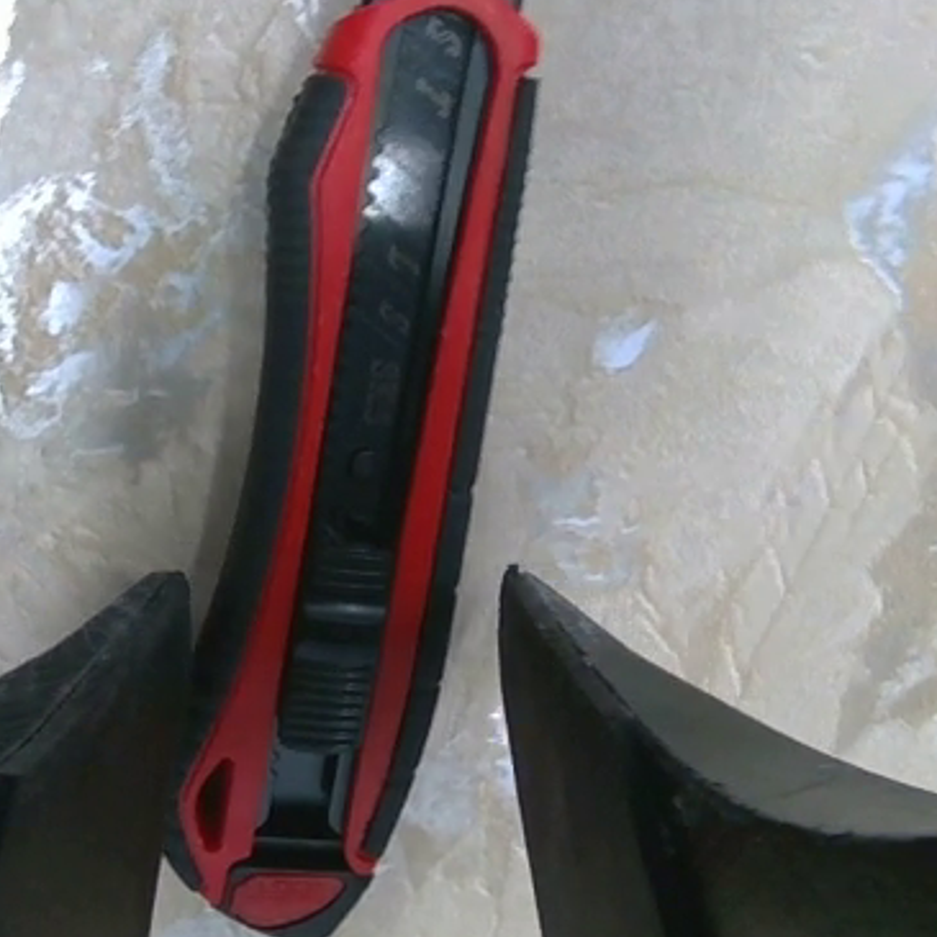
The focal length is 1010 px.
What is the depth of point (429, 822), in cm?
17.7
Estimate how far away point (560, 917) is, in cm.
10.4
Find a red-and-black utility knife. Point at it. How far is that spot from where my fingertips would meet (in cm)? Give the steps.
Where the fingertips would meet: pixel (339, 594), depth ≈ 14.9 cm
Red-and-black utility knife: pixel (394, 193), depth ≈ 12.8 cm
Forward = object depth − fingertip depth = 12.8 − 14.9 = -2.1 cm
Right of the fingertips ≈ 0.7 cm
Down from the fingertips ≈ -5.3 cm
Total distance = √(forward² + right² + down²) = √((-2.1)² + 0.7² + (-5.3)²) = 5.7 cm
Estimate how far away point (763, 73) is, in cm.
14.6
